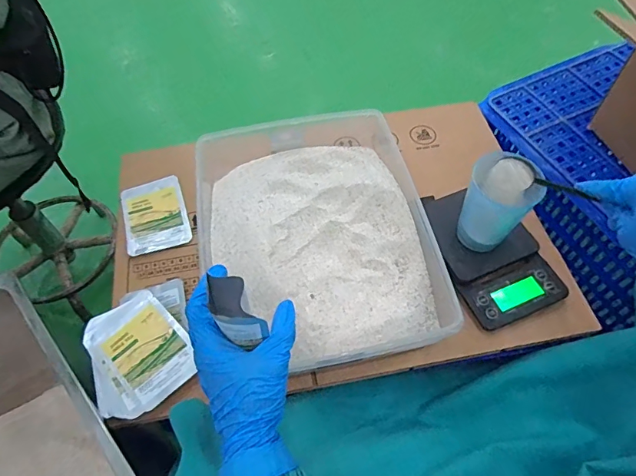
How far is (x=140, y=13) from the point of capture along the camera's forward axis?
1606 mm

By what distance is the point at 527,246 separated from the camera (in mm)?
576

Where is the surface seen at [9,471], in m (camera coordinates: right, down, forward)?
(-0.493, 0.373, 0.703)

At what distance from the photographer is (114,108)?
160.8cm

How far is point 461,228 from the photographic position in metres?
0.565

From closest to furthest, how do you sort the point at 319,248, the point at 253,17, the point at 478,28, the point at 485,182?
the point at 485,182 < the point at 319,248 < the point at 478,28 < the point at 253,17

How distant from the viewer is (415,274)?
562 mm

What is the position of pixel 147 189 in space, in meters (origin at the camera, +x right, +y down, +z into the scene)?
(-0.261, -0.074, 0.670)

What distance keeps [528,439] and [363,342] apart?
0.212 metres

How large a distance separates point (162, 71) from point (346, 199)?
1356 mm

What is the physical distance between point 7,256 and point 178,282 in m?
0.715

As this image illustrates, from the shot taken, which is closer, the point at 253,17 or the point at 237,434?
the point at 237,434

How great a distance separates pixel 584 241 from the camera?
28.38 inches

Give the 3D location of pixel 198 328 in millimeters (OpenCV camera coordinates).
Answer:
(-100, 76, 368)

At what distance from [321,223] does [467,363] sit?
267 mm

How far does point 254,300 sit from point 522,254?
35.2cm

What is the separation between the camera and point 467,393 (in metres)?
0.553

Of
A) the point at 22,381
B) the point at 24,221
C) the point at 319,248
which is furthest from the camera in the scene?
the point at 24,221

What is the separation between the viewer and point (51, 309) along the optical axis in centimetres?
102.6

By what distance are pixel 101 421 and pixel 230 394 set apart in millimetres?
216

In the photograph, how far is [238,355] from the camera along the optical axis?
358mm

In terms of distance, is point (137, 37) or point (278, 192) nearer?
point (278, 192)

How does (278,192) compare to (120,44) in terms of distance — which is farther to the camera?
(120,44)
